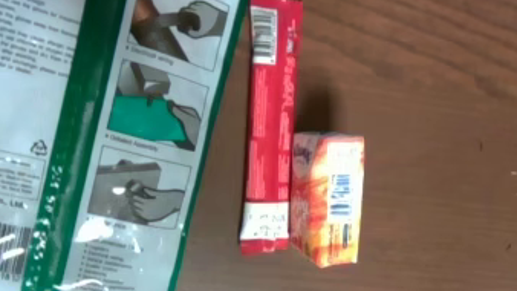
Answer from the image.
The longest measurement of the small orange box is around 7.5 cm.
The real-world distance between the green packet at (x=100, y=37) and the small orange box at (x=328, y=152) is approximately 13.5 cm.
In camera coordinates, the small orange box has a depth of 27.2 cm.
